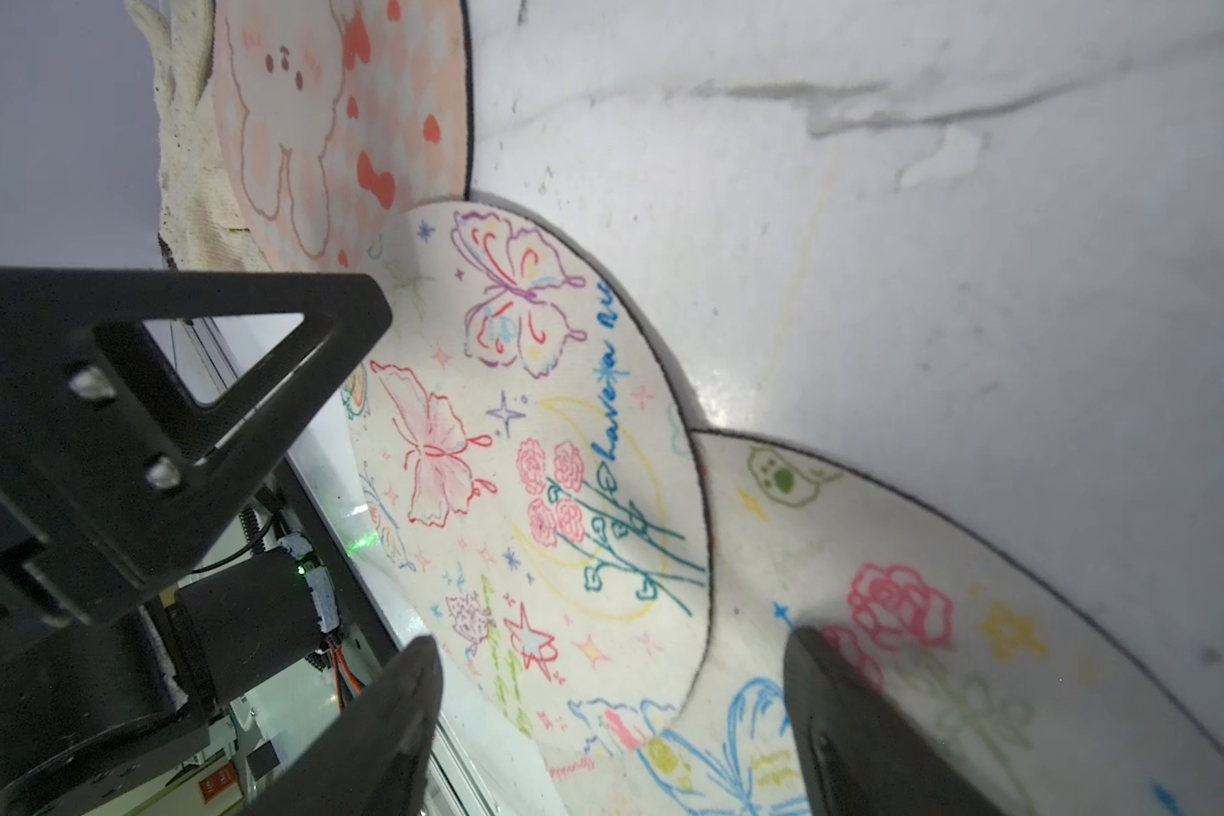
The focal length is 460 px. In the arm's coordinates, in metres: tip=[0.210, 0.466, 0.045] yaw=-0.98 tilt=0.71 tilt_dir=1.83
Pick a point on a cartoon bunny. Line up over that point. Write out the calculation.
Cartoon bunny: pixel (286, 40)
Going straight down, the gripper lands at: (675, 598)
Offset right in the image ≈ -0.168 m
Offset up in the image ≈ 0.149 m
Image right, in the arm's axes = (cos(yaw), sin(yaw)) = (cos(-0.98), sin(-0.98)) = (0.557, -0.830)
Image up, in the arm's axes = (-sin(yaw), cos(yaw)) = (0.830, 0.557)
Move = offset right · image right + offset up · image up = -0.168 · (0.557, -0.830) + 0.149 · (0.830, 0.557) = (0.030, 0.222) m
New position = tip + move = (0.210, 0.466) + (0.030, 0.222) = (0.240, 0.688) m
Distance to move = √(0.030² + 0.222²) = 0.224 m
Already lined up (within 0.02 m)? 0.224 ≥ 0.02, so no
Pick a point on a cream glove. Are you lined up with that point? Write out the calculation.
Cream glove: pixel (204, 231)
Going straight down, the gripper lands at: (675, 598)
Offset right in the image ≈ -0.295 m
Offset up in the image ≈ 0.090 m
Image right, in the arm's axes = (cos(yaw), sin(yaw)) = (cos(-0.98), sin(-0.98)) = (0.557, -0.830)
Image up, in the arm's axes = (-sin(yaw), cos(yaw)) = (0.830, 0.557)
Move = offset right · image right + offset up · image up = -0.295 · (0.557, -0.830) + 0.090 · (0.830, 0.557) = (-0.090, 0.295) m
New position = tip + move = (0.210, 0.466) + (-0.090, 0.295) = (0.120, 0.761) m
Distance to move = √((-0.090)² + 0.295²) = 0.308 m
Lined up (within 0.02 m)? 0.308 ≥ 0.02, so no
